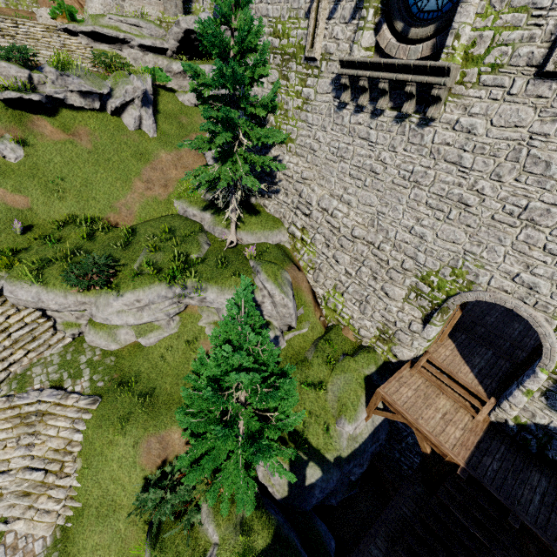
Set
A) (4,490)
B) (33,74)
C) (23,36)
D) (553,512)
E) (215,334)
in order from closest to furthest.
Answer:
(215,334) → (553,512) → (4,490) → (33,74) → (23,36)

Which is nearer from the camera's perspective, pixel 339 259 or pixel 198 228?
pixel 339 259

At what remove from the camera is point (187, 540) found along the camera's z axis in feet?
27.4

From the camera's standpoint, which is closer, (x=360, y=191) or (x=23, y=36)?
(x=360, y=191)

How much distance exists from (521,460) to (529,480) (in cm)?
58

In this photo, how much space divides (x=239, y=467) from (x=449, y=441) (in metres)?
6.93

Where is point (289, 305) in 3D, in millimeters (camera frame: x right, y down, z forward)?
(461, 1126, 11812)

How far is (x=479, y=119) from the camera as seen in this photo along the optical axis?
8.00 metres

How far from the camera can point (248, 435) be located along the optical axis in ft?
25.3

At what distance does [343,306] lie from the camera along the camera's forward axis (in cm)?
1349

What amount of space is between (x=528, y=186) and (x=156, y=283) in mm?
12693

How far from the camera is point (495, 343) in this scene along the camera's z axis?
43.7 feet

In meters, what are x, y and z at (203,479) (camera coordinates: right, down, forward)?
(-2.42, 6.46, 8.97)

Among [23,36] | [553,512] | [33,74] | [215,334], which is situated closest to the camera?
[215,334]

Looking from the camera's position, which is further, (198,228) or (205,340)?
(198,228)

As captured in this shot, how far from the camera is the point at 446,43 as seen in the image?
790 centimetres

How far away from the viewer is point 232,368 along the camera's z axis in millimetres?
6449

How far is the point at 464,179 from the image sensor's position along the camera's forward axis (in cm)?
873

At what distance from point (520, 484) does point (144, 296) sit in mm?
14165

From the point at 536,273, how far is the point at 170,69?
25.1 meters

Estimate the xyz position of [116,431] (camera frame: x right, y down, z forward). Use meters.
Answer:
(-5.67, 5.33, 9.73)

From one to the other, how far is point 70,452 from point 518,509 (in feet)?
46.5

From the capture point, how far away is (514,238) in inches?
322
